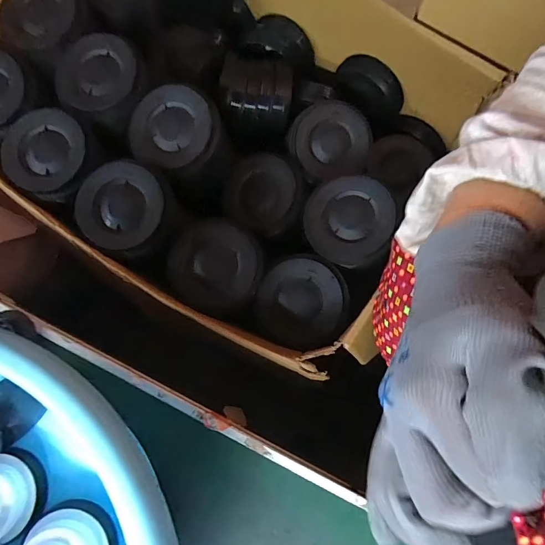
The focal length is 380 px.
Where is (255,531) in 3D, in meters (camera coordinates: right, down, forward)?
(-0.016, 0.235, 0.342)

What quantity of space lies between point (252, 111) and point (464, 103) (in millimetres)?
319

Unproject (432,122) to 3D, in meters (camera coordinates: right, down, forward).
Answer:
(0.258, -0.242, 0.609)

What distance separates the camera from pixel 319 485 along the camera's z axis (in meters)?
0.344

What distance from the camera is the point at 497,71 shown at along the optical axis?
47.2 centimetres

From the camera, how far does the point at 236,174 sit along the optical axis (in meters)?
0.514

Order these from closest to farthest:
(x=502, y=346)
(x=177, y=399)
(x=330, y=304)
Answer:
(x=502, y=346), (x=177, y=399), (x=330, y=304)

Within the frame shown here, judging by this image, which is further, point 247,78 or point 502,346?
point 247,78

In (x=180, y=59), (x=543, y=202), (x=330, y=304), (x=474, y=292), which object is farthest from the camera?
(x=180, y=59)

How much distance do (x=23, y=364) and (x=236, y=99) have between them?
50.5 centimetres

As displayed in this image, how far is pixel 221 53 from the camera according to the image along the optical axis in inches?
23.09

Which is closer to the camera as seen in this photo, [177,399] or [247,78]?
[177,399]

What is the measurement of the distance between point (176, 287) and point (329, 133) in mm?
318

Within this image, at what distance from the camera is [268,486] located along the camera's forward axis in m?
0.345

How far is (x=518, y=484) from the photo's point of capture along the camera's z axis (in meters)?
0.143

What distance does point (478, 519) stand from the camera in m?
0.169

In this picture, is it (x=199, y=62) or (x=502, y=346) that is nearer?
(x=502, y=346)

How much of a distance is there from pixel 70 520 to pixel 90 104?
0.466m

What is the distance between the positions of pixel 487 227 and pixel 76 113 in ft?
1.601

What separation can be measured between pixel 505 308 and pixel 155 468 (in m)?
0.320

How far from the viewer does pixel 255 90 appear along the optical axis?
0.604 m

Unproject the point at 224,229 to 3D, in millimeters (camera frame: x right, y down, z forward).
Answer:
(-62, -55, 486)

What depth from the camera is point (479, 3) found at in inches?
17.97
